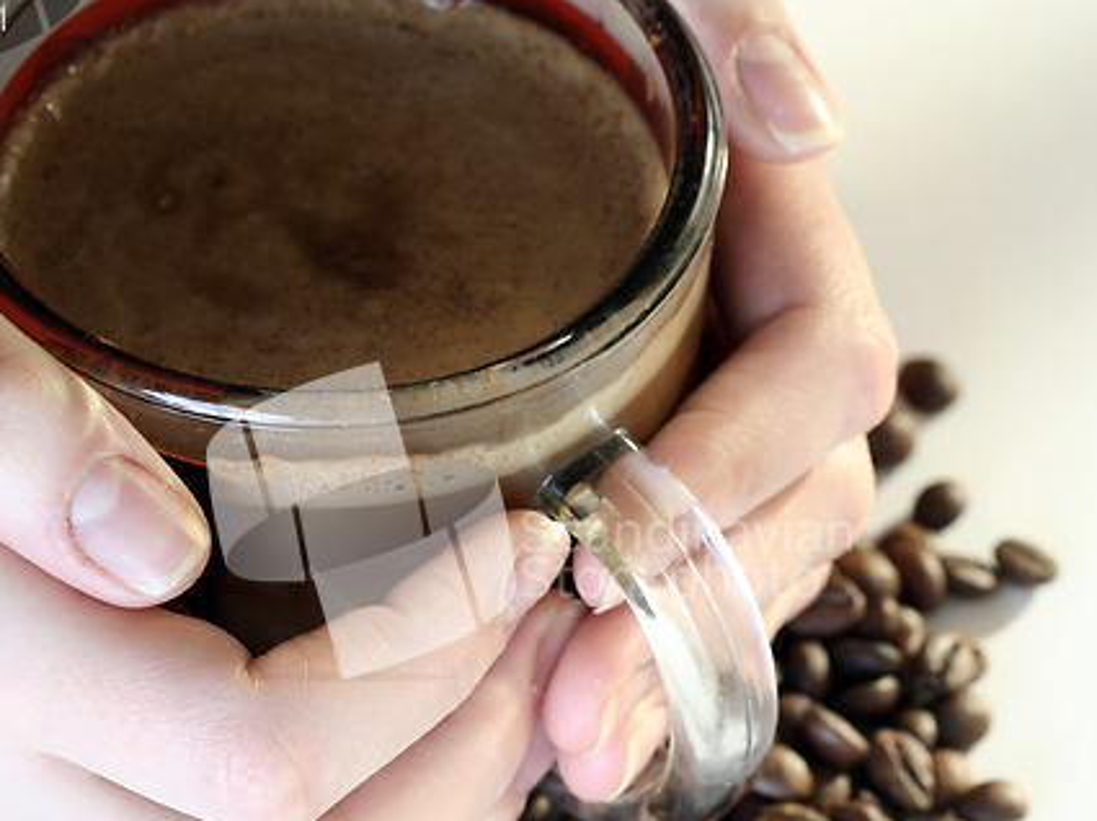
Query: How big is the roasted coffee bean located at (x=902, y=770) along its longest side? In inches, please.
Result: 0.5in.
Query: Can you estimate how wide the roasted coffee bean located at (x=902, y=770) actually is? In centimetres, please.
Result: 0.9cm.
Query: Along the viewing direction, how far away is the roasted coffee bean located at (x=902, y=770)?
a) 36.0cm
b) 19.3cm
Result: a)
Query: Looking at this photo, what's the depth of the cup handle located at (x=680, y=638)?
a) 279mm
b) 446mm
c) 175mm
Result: a)
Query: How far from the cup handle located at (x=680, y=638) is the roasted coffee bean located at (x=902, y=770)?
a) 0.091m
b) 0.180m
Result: a)
